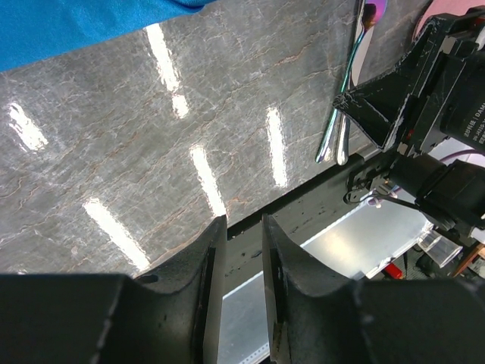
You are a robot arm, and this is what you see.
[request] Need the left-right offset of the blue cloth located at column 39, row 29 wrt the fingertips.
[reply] 96 mm to the left
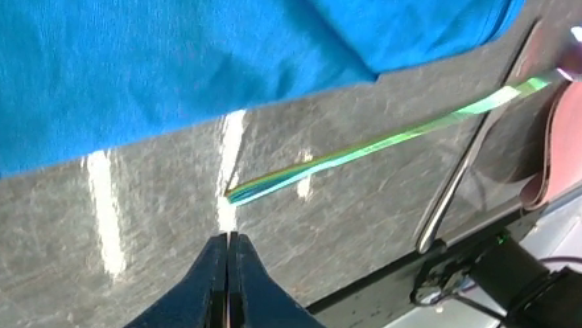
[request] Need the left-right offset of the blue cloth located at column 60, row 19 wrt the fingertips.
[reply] 43 mm to the left
